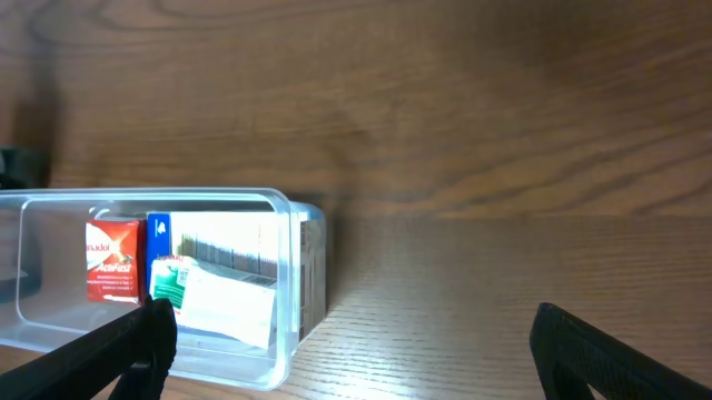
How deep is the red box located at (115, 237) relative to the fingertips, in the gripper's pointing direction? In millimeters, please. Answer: around 210 mm
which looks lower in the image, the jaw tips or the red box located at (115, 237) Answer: the jaw tips
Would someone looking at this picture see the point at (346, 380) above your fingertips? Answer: no
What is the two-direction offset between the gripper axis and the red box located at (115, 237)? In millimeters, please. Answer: left by 219 mm, down by 97 mm
